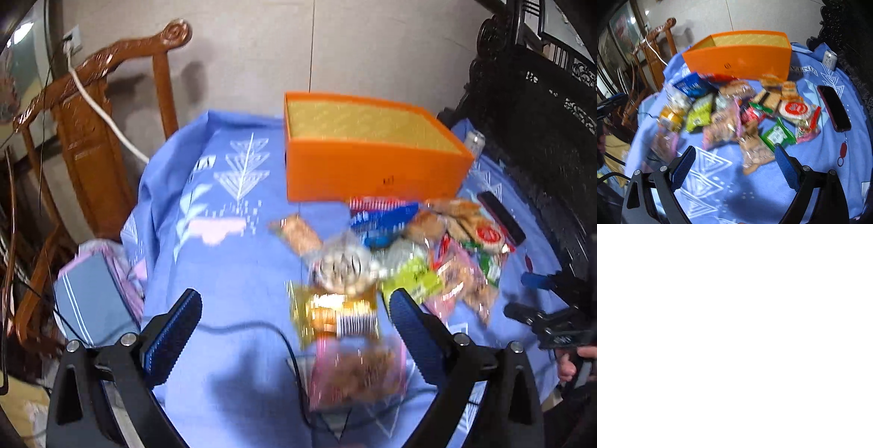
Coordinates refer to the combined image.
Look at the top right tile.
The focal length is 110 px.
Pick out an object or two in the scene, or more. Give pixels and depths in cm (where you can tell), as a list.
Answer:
- orange box (740, 59): 25.3 cm
- white can (830, 59)
- green packet (778, 136): 17.2 cm
- dark phone (833, 108)

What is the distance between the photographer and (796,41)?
1.238 ft

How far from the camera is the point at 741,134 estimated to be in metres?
0.18

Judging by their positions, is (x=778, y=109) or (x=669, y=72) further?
(x=669, y=72)

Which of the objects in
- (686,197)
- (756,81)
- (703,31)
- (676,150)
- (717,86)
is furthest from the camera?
(703,31)

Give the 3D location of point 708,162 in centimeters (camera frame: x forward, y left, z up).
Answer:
(19.8, 5.5, -9.3)

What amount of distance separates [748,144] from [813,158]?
0.458ft

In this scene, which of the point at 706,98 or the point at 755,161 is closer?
the point at 755,161

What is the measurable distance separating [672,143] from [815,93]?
38.9cm

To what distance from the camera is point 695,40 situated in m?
0.52

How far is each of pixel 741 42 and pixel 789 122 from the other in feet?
1.29

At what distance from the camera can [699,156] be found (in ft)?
0.69

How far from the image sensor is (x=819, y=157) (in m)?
0.16

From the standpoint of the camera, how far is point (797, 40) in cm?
37.2

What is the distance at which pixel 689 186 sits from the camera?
16.8cm

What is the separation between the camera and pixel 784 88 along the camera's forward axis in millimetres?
228

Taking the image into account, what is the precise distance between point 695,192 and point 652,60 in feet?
2.81

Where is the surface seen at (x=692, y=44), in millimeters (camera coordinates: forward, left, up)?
(546, 282, 488)
